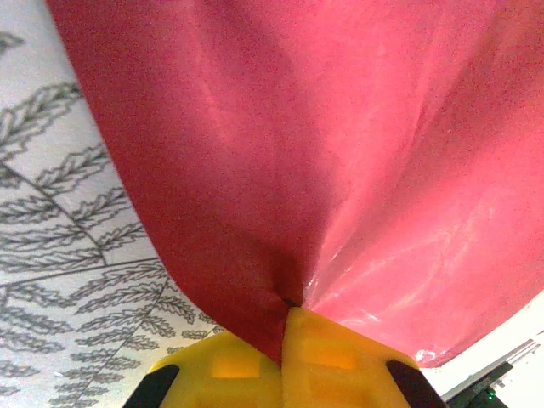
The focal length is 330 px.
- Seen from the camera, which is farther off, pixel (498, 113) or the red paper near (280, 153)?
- pixel (498, 113)
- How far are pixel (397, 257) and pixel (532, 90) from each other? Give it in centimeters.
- 5.8 centimeters
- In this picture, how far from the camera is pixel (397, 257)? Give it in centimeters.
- 10.0 centimeters
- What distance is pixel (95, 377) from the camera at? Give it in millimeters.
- 67 millimeters
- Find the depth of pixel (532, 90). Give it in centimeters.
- 8.9 centimeters
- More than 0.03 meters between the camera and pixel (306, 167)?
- yep
